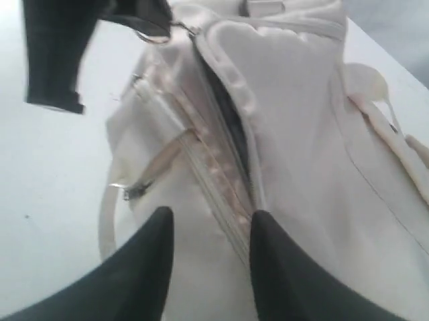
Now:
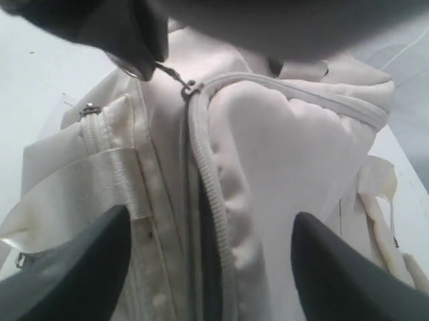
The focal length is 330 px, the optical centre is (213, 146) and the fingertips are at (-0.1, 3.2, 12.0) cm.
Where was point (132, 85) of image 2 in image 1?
[156, 57]
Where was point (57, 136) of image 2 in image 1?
[124, 102]
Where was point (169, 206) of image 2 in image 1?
[202, 119]
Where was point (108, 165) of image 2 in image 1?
[159, 105]
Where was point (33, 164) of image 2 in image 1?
[114, 126]
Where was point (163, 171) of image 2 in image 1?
[192, 101]
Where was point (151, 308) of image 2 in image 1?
[211, 175]
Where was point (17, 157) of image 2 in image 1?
[101, 135]
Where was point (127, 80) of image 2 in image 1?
[152, 54]
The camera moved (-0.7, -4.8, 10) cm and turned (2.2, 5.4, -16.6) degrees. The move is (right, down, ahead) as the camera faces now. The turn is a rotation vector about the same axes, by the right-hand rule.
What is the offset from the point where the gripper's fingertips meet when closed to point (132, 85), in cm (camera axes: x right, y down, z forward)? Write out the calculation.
In image 1: (156, 57)
Lens distortion: small
With the camera's turn undone = (156, 57) rotated by (-2.2, -5.4, 16.6) degrees = (151, 52)
Shift in y = 52 − 85 = -33 px
Pixels from centre = 52 − 146 = -94 px
Depth = (focal length × move down − pixels from centre × move ahead) ÷ shift = (330 × (-4.8) − (-94) × 10) ÷ (-33) = (-1584 − (-940)) ÷ (-33) = -644 ÷ (-33) = 19.5 cm
Right of the camera = (x − centre x) × depth ÷ focal length = (132 − 213) × 19.5 ÷ 330 = -4.8 cm
Down from the camera = (y − centre y) × depth ÷ focal length = (85 − 146) × 19.5 ÷ 330 = -3.6 cm
From the fingertips = (right, down, depth) − fingertips = (-4.8, -3.6, 19.5) − (-0.1, 3.2, 12.0) = (-4.7, -6.8, 7.5) cm
Between the fingers? no
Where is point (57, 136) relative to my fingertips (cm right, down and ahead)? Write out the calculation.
In image 1: (124, 102)
Lens distortion: small
With the camera's turn undone = (124, 102) rotated by (-2.2, -5.4, 16.6) degrees = (106, 85)
Shift in y = 85 − 136 = -51 px
Pixels from centre = 85 − 146 = -61 px
Depth = (focal length × move down − pixels from centre × move ahead) ÷ shift = (330 × (-4.8) − (-61) × 10) ÷ (-51) = (-1584 − (-610)) ÷ (-51) = -974 ÷ (-51) = 19.1 cm
Right of the camera = (x − centre x) × depth ÷ focal length = (57 − 213) × 19.1 ÷ 330 = -9.0 cm
Down from the camera = (y − centre y) × depth ÷ focal length = (136 − 146) × 19.1 ÷ 330 = -0.6 cm
From the fingertips = (right, down, depth) − fingertips = (-9.0, -0.6, 19.1) − (-0.1, 3.2, 12.0) = (-8.9, -3.8, 7.1) cm
Between the fingers? no
